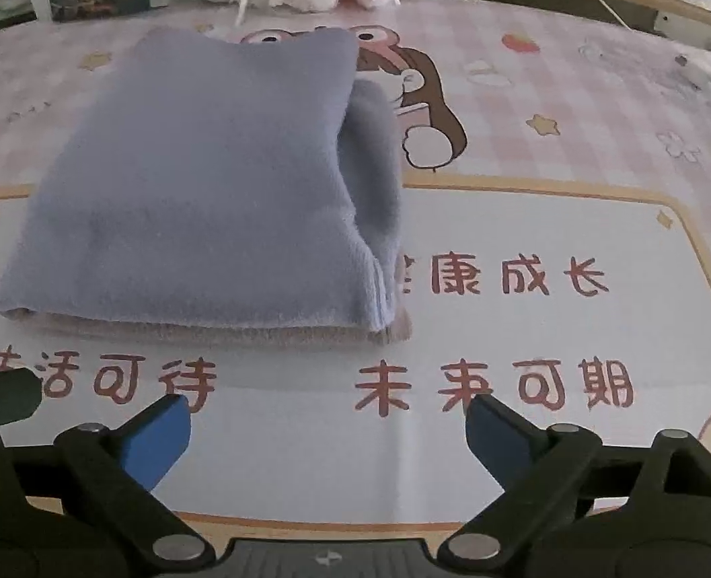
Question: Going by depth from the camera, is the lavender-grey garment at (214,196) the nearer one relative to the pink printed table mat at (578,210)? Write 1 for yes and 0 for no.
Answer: 1

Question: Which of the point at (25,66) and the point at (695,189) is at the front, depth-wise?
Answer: the point at (695,189)

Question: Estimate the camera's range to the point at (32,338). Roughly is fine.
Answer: 22 cm

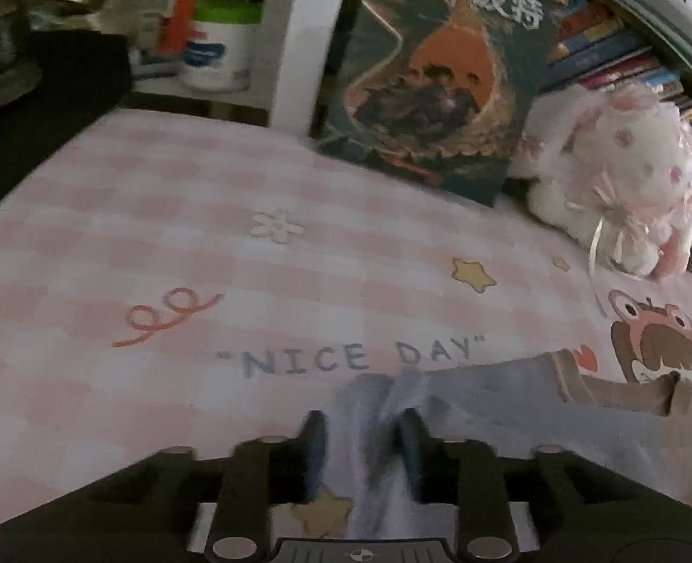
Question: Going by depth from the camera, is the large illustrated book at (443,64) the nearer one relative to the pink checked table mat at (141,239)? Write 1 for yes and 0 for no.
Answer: 0

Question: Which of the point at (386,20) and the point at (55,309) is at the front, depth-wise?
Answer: the point at (55,309)

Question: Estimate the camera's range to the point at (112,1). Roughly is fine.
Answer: 39 cm

